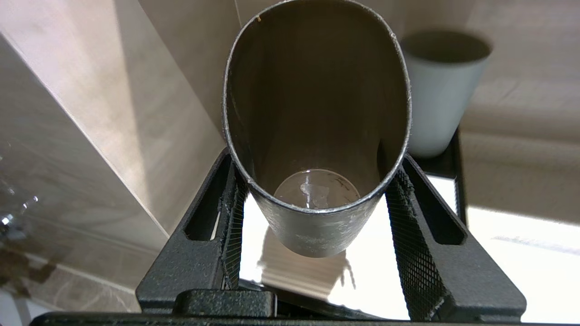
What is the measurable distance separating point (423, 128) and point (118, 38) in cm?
26.4

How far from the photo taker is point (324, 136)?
0.435 ft

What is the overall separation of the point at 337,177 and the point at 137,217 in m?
0.210

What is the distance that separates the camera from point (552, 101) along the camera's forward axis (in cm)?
33.5

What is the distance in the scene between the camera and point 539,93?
33.4 cm

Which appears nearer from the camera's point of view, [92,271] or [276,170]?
[276,170]

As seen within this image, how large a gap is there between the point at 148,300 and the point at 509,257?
36.6cm

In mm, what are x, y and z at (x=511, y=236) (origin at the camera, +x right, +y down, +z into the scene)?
(231, 72, 306)

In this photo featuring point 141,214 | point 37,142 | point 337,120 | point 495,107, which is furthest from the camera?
point 495,107

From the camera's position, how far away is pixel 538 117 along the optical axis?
349 millimetres

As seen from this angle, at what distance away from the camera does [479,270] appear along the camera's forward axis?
63 mm

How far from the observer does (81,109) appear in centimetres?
18.9

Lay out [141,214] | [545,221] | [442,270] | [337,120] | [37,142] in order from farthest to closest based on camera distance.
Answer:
[545,221], [141,214], [37,142], [337,120], [442,270]

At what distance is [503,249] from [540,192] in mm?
86

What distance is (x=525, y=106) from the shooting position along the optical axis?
0.347 meters

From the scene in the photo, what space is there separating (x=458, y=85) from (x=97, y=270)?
0.664 m

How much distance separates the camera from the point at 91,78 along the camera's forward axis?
0.194 m

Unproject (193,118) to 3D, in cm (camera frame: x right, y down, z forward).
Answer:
(-9.9, -5.0, 30.0)

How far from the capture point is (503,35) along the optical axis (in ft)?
1.012

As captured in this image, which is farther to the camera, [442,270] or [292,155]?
[292,155]

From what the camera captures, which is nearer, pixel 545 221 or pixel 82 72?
pixel 82 72

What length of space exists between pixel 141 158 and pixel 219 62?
14.9 cm

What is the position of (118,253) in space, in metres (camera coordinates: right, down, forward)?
(-0.239, 0.120, 0.406)
